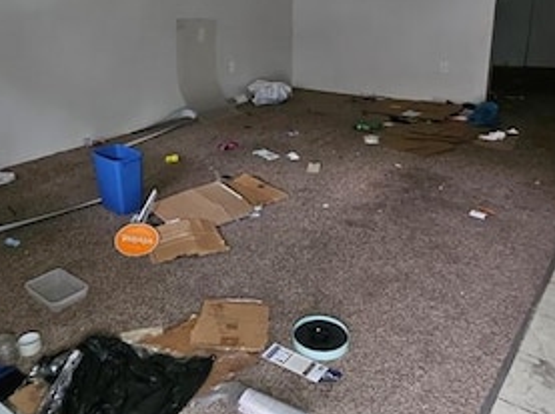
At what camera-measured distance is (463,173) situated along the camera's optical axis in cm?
365

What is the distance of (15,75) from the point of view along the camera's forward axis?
3.53m

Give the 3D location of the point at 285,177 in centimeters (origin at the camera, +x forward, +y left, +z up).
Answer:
(358, -5, 24)

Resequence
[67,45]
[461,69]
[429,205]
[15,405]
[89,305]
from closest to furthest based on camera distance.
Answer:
[15,405]
[89,305]
[429,205]
[67,45]
[461,69]

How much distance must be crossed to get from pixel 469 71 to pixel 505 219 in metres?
2.69

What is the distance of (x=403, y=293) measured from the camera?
2.37m

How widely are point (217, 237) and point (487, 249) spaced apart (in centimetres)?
138

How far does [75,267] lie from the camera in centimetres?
253

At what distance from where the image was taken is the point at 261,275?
2484mm

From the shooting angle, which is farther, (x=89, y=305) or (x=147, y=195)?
(x=147, y=195)

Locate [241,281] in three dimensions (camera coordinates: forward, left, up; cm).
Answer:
(244, 17, -31)

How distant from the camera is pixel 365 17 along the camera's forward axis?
5500 millimetres

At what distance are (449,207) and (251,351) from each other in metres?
1.69

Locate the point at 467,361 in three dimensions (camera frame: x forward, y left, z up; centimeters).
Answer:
(201, -68, -53)

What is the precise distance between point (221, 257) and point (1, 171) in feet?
6.67

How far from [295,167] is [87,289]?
1836 mm

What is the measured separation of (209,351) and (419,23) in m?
4.44

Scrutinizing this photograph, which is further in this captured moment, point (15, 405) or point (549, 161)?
point (549, 161)

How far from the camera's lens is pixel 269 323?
2178 millimetres

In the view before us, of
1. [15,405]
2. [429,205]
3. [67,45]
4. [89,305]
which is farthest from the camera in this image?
[67,45]

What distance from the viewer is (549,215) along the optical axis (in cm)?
307

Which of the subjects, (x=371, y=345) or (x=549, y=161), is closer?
(x=371, y=345)

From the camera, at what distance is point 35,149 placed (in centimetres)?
386
